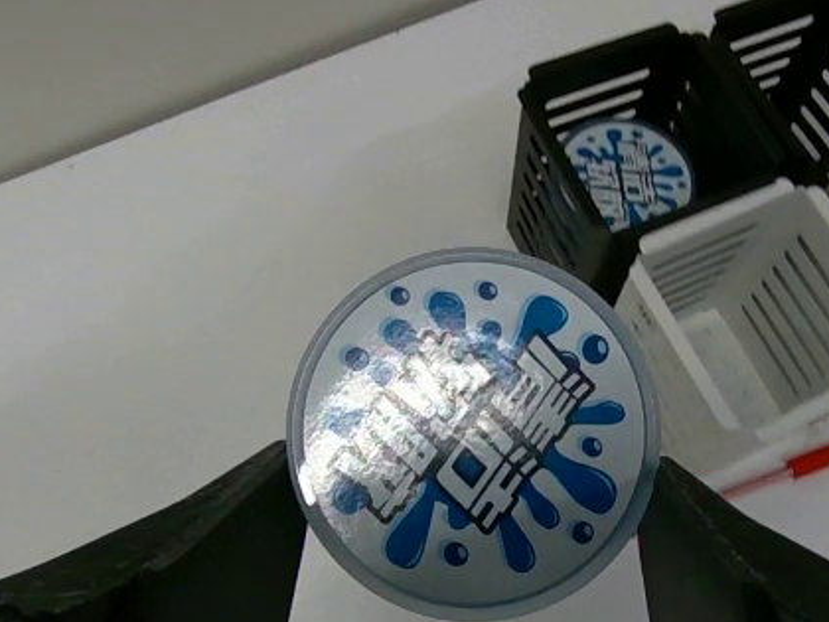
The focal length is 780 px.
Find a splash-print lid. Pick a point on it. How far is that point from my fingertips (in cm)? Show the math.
Where the fingertips would meet: at (471, 469), depth ~ 14.9 cm
Splash-print lid: at (474, 413), depth ~ 13.3 cm
Ahead = object depth - fingertip depth = 13.3 - 14.9 = -1.6 cm
Right of the fingertips ~ 0.1 cm
Down from the fingertips ~ -1.1 cm
Distance = sqrt(ahead**2 + right**2 + down**2) = sqrt((-1.6)**2 + 0.1**2 + (-1.1)**2) = 1.9 cm
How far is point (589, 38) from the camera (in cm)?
44.9
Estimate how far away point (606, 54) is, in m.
0.312
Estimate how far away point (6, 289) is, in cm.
37.1
